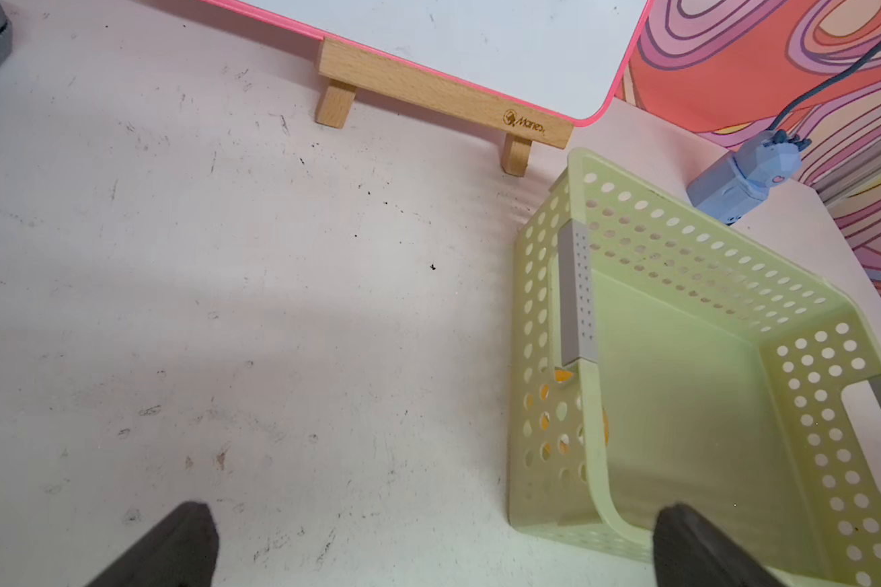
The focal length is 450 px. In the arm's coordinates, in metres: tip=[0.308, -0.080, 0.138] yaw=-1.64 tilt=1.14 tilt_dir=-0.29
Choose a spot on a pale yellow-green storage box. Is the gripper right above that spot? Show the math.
Pale yellow-green storage box: at (685, 344)
Going straight down, the gripper lands at: (308, 576)
Offset right in the picture ≈ 0.284 m
Offset up in the picture ≈ 0.160 m
Picture right, in the arm's axes = (cos(yaw), sin(yaw)) = (cos(-1.64), sin(-1.64)) = (-0.069, -0.998)
Picture up, in the arm's axes = (-sin(yaw), cos(yaw)) = (0.998, -0.069)
Move = offset right × picture right + offset up × picture up = 0.284 × (-0.069, -0.998) + 0.160 × (0.998, -0.069) = (0.140, -0.294) m
New position = tip + move = (0.308, -0.080) + (0.140, -0.294) = (0.448, -0.374) m
Length of the move = √(0.140² + (-0.294)²) = 0.326 m
Lined up (within 0.02 m)? 0.326 ≥ 0.02, so no
